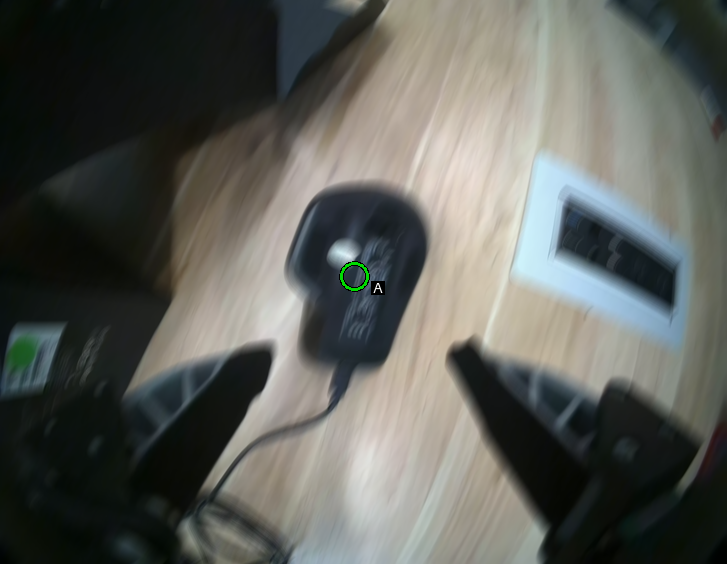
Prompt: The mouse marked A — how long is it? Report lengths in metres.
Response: About 0.115 m

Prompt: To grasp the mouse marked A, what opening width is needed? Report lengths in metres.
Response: About 0.077 m

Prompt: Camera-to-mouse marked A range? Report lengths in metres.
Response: About 0.158 m

